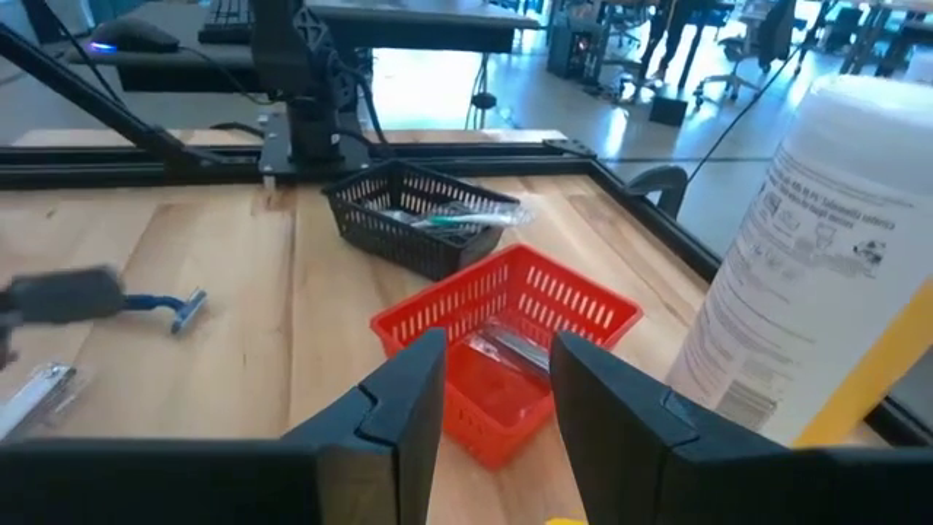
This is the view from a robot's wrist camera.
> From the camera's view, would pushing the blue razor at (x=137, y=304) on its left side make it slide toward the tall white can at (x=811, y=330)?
yes
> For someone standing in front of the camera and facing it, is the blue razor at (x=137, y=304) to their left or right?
right
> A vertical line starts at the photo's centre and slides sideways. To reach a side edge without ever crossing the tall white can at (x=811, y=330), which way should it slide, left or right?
left
